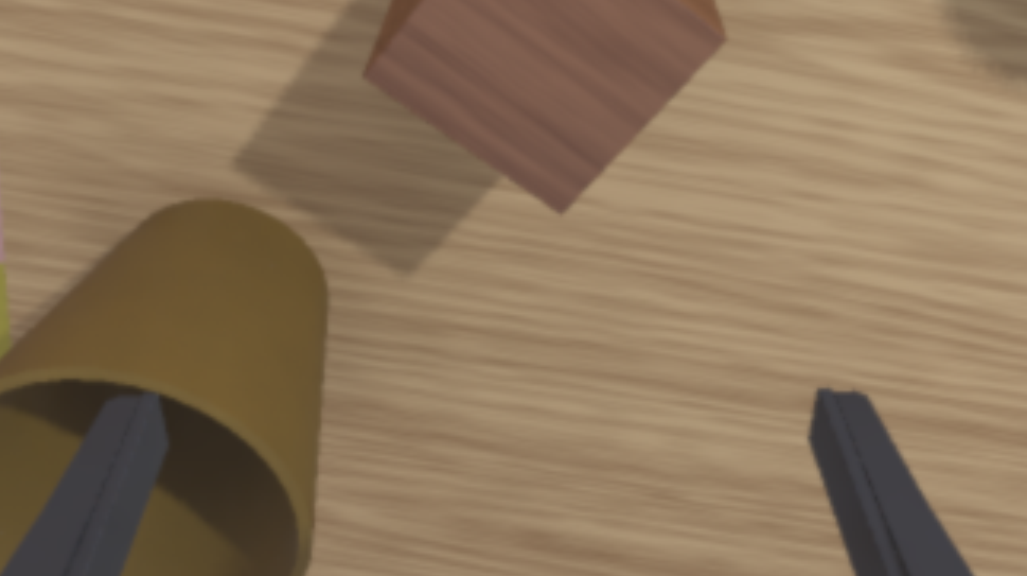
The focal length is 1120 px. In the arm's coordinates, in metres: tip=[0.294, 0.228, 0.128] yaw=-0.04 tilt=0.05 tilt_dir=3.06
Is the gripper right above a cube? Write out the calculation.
Cube: at (545, 20)
Spot straight below the gripper: (522, 48)
Gap right in the image ~ 0.004 m
Gap up in the image ~ 0.005 m
Image right, in the arm's axes = (cos(yaw), sin(yaw)) = (cos(-0.04), sin(-0.04)) = (0.999, -0.040)
Image up, in the arm's axes = (-sin(yaw), cos(yaw)) = (0.040, 0.999)
Move = gap right * image right + gap up * image up = 0.004 * (0.999, -0.040) + 0.005 * (0.040, 0.999) = (0.004, 0.005) m
New position = tip + move = (0.294, 0.228) + (0.004, 0.005) = (0.298, 0.233) m
Distance to move = sqrt(0.004**2 + 0.005**2) = 0.006 m
Lined up (within 0.02 m)? 0.006 < 0.02, so yes
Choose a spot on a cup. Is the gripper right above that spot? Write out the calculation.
Cup: at (201, 342)
Spot straight below the gripper: (522, 48)
Gap right in the image ~ -0.069 m
Gap up in the image ~ -0.062 m
Image right, in the arm's axes = (cos(yaw), sin(yaw)) = (cos(-0.04), sin(-0.04)) = (0.999, -0.040)
Image up, in the arm's axes = (-sin(yaw), cos(yaw)) = (0.040, 0.999)
Move = gap right * image right + gap up * image up = -0.069 * (0.999, -0.040) + (-0.062) * (0.040, 0.999) = (-0.071, -0.059) m
New position = tip + move = (0.294, 0.228) + (-0.071, -0.059) = (0.223, 0.169) m
Distance to move = sqrt((-0.071)**2 + (-0.059)**2) = 0.092 m
Lined up (within 0.02 m)? 0.092 >= 0.02, so no
